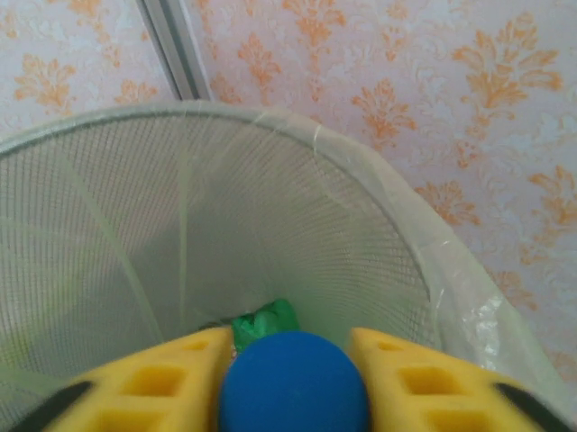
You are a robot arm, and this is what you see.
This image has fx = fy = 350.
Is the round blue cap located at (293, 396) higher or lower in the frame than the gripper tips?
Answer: Lower.
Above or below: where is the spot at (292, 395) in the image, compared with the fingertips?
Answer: Below.
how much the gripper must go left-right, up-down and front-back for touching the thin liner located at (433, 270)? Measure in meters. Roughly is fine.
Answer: 0.04 m to the right; 0.01 m up; 0.02 m forward.
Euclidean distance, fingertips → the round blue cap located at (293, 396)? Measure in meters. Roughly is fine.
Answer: 0.03 m.
